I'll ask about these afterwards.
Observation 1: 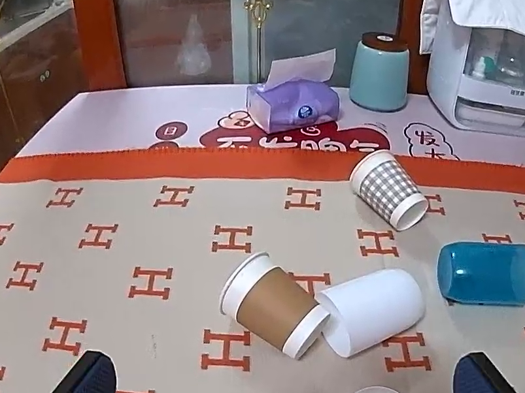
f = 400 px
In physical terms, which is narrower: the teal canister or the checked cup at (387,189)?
The checked cup.
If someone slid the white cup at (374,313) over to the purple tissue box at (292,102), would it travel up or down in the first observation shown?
Up.
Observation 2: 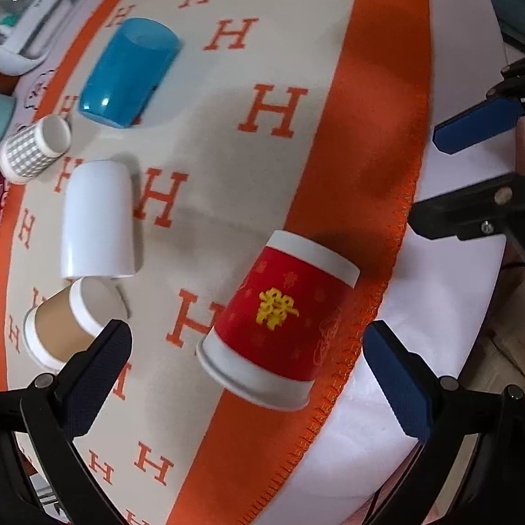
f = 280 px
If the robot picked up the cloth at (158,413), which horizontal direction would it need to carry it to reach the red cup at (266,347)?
Right.
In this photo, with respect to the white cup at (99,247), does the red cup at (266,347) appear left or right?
Right.
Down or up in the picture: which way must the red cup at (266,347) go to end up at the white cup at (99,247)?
Up.
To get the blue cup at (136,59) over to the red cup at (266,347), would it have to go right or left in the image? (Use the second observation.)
Right.
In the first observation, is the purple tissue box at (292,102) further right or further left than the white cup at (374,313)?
Left.
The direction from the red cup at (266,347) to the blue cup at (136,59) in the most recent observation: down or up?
Up.
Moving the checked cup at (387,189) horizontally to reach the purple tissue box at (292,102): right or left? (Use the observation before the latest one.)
Left.
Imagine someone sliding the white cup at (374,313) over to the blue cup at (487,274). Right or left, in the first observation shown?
Right.
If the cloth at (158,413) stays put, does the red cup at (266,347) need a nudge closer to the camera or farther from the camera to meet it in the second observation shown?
Farther.
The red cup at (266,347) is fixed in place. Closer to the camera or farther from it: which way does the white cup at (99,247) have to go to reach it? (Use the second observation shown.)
Closer.
